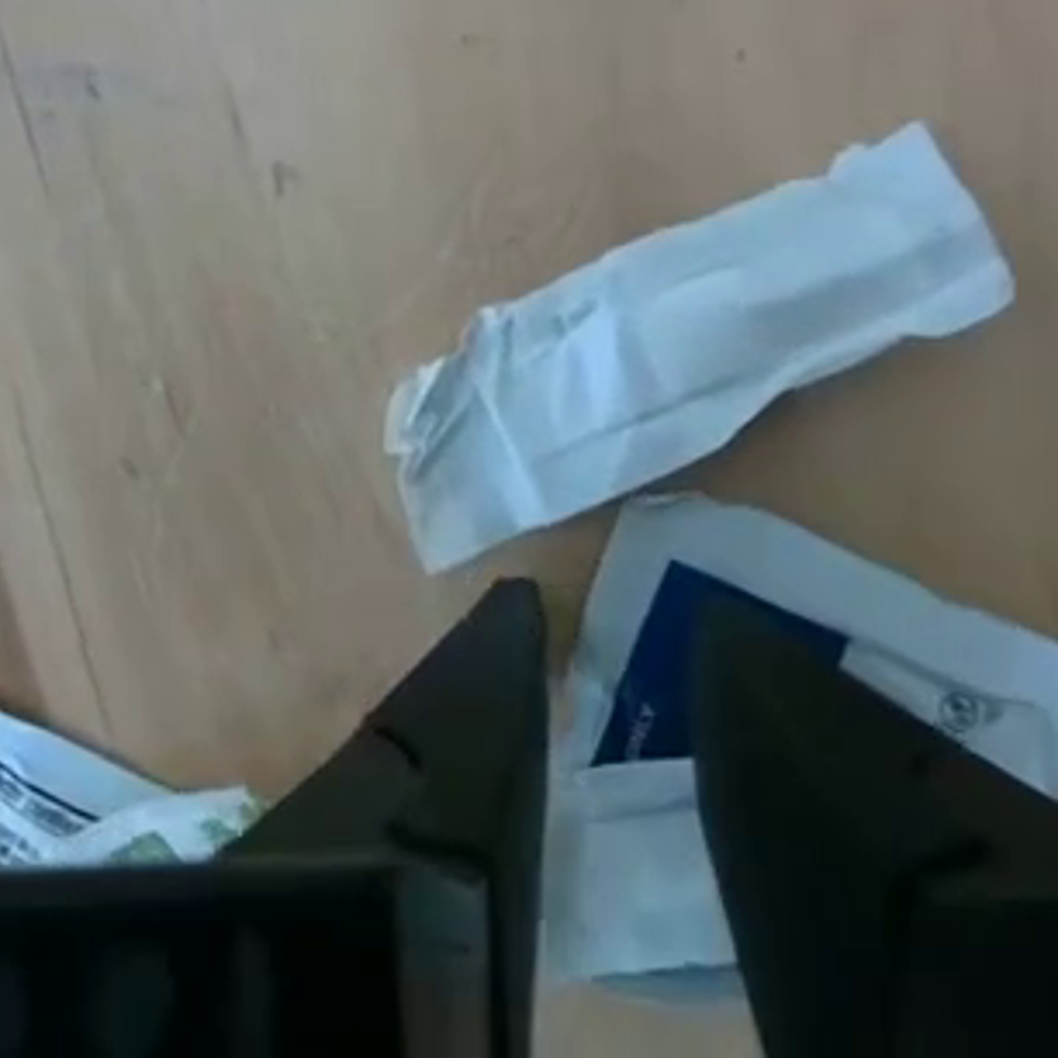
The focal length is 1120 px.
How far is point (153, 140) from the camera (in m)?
0.104
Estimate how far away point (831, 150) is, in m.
0.101
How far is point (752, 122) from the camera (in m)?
0.101
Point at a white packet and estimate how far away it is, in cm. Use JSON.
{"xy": [606, 378], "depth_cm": 10.4}
